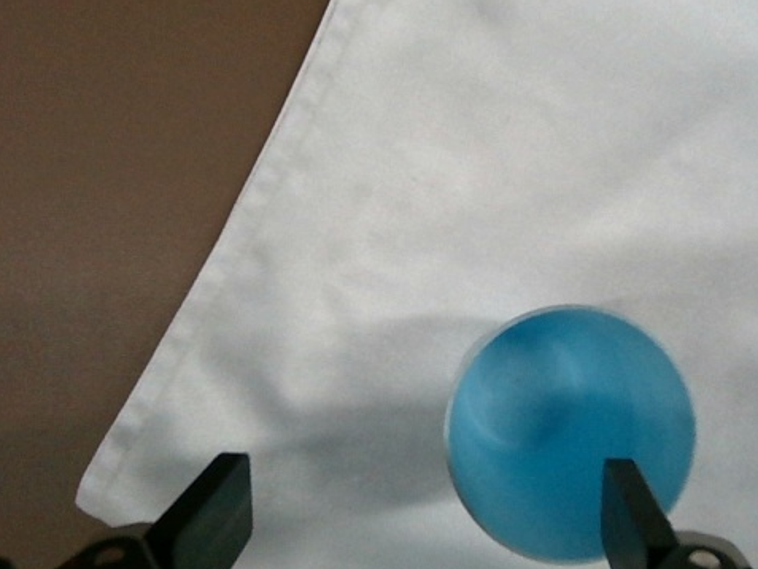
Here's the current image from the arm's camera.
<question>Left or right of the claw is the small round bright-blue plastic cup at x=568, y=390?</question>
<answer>The small round bright-blue plastic cup at x=568, y=390 lies to the gripper's right.</answer>
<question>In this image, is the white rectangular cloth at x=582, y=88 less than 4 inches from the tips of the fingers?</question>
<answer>No</answer>
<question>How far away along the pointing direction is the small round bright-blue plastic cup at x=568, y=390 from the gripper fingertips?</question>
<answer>The along-axis distance from the fingertips to the small round bright-blue plastic cup at x=568, y=390 works out to 89 millimeters.</answer>
